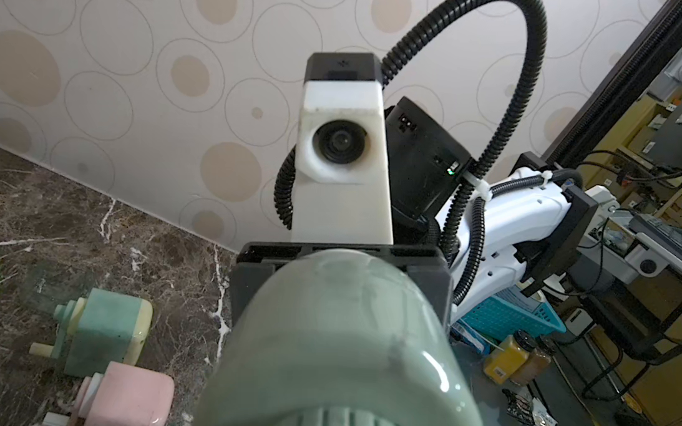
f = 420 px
Out of the point at column 506, row 30 and the point at column 40, row 261, the one further from the camera is the point at column 506, row 30.
The distance from the camera to the point at column 239, row 97 comes out to 66.4 cm.
The distance between the lens and the point at column 659, row 24 is 61.9 cm.
Measured in 3D, the distance from the point at column 239, row 97 to the point at column 111, row 199 is 25.1 cm.
From the lens, the point at column 628, row 53 is about 64.7 cm away.
As the crow flies, the point at column 506, row 30 to the point at column 659, row 24 is 21.7 cm.
